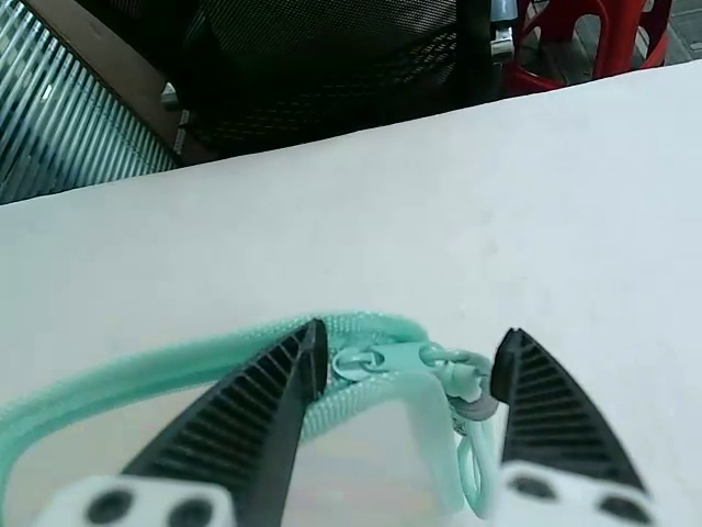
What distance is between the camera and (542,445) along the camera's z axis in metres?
0.086

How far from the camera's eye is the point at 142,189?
429 millimetres

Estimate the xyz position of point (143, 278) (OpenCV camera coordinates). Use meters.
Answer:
(-0.171, 0.011, 0.385)

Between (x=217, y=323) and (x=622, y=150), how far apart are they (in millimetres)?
315

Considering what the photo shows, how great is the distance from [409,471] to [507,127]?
259 mm

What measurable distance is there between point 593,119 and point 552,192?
7.3 cm

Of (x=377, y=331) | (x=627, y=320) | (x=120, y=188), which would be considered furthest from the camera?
(x=120, y=188)

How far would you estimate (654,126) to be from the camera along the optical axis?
360mm

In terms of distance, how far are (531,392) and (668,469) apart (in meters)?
0.226

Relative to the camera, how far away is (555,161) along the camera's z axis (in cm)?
36.2

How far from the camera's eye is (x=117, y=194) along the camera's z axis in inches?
16.99

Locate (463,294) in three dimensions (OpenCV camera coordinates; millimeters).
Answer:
(67, 21, 330)

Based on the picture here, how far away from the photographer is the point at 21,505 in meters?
0.321

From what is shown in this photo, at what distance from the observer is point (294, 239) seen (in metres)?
0.375

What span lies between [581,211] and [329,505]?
0.250 metres

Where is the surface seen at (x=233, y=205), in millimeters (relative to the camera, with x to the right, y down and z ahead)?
(-105, -47, 401)

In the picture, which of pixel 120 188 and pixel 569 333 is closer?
pixel 569 333

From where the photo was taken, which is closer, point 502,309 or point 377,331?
point 377,331

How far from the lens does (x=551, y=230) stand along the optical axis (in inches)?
13.36

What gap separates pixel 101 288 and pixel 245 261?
0.118 m

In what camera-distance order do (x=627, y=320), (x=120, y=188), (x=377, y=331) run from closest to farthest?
1. (x=377, y=331)
2. (x=627, y=320)
3. (x=120, y=188)

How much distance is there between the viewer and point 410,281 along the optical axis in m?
0.341
